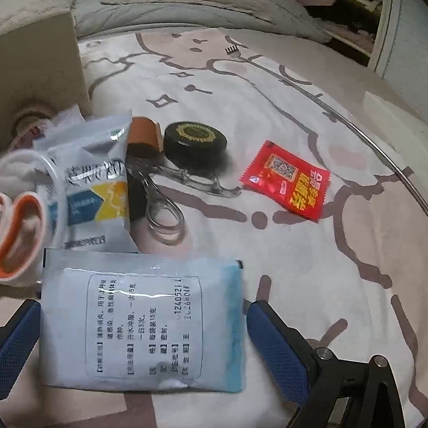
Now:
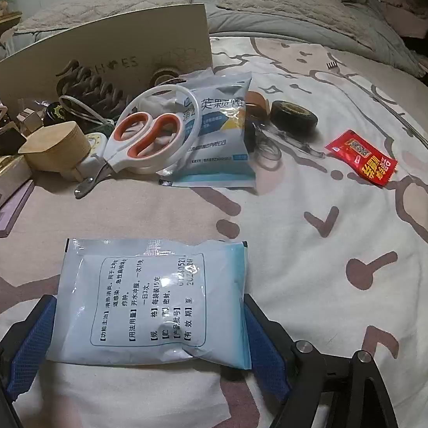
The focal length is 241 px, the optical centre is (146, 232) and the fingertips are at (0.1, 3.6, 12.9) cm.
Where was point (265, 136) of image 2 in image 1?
[159, 191]
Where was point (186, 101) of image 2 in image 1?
[46, 171]
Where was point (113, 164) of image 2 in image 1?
out of view
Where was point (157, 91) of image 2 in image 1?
[12, 159]
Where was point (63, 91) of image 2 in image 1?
out of view
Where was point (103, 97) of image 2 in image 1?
out of view
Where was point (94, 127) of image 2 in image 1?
out of view
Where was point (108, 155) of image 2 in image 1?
out of view
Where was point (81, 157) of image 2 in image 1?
out of view
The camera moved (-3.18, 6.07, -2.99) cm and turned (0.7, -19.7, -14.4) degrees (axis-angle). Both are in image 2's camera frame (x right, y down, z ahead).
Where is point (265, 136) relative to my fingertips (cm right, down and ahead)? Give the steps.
Match in image 1: (159, 191)
Lens distortion: too large to triangulate
Depth: about 16.8 cm
Right of the camera: about 9.7 cm
Down from the camera: about -7.9 cm
From the fingertips = (right, down, depth) - fingertips = (9.7, -7.9, 16.8) - (0.1, 3.6, 12.9) = (9.6, -11.5, 3.9) cm
Would closing now pinch that exact spot? no
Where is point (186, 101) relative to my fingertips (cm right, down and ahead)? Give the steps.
Match in image 1: (46, 171)
Lens distortion: too large to triangulate
Depth: about 16.4 cm
Right of the camera: about 3.1 cm
Down from the camera: about -10.1 cm
From the fingertips = (right, down, depth) - fingertips = (3.1, -10.1, 16.4) - (0.1, 3.6, 12.9) = (3.0, -13.7, 3.5) cm
Would closing now pinch that exact spot? no
